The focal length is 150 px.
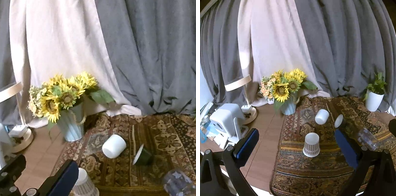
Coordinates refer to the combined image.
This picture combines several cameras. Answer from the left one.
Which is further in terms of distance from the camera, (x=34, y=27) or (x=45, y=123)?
(x=45, y=123)

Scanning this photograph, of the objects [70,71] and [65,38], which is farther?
[70,71]

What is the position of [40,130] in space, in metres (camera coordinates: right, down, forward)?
(-0.329, 0.163, 0.782)

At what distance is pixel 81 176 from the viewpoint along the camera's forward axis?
1.089 feet

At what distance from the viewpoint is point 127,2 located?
0.486m

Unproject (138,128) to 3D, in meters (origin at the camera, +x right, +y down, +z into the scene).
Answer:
(0.177, 0.135, 0.637)

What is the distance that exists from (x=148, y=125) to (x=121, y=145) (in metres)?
0.222

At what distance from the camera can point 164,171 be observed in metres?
0.393

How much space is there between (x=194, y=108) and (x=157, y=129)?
0.203 metres

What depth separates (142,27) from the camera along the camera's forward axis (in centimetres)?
49.8

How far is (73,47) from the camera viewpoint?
2.048ft

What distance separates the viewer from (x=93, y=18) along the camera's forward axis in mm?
606

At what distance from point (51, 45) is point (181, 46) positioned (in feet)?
1.716

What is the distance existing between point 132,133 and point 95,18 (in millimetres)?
530

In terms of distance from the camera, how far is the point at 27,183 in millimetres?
439

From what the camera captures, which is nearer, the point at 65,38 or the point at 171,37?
the point at 171,37

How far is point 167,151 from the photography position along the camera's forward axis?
0.470 meters

